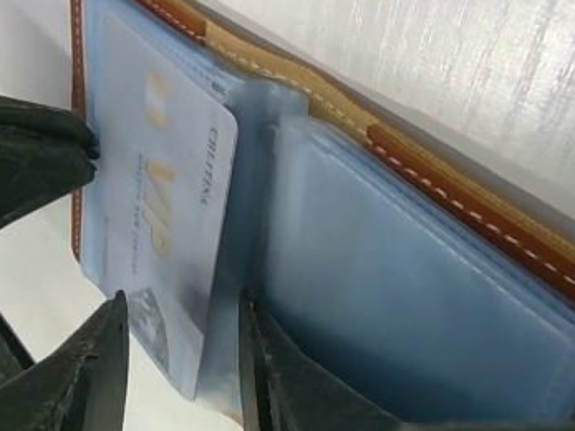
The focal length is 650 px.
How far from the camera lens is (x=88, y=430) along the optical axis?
0.311 ft

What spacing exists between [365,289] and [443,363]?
0.056 feet

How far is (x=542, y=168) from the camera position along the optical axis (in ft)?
0.302

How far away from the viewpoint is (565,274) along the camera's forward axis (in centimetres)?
9.0

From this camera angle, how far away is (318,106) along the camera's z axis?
115 mm

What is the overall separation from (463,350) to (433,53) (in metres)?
0.043

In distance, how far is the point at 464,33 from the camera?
94mm

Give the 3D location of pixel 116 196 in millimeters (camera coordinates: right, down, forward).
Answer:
(-44, -5, 165)

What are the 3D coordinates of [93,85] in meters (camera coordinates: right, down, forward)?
(-0.049, -0.033, 0.159)

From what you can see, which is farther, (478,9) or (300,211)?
(300,211)

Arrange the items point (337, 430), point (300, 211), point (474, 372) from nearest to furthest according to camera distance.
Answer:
1. point (337, 430)
2. point (474, 372)
3. point (300, 211)

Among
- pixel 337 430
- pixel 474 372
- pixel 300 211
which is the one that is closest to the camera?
pixel 337 430

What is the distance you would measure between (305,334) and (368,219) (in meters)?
0.033

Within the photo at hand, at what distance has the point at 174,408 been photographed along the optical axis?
21.1 centimetres

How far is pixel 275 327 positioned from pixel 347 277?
0.061 feet

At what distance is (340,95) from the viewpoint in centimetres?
11.2

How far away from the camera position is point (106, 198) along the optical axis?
170 millimetres

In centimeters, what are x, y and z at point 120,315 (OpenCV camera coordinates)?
(-3.4, 2.1, 13.0)

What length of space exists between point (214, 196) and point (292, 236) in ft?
0.059

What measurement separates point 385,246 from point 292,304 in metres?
0.031

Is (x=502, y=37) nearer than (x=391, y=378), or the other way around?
(x=502, y=37)

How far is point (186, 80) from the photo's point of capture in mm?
126

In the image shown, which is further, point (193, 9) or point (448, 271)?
point (193, 9)
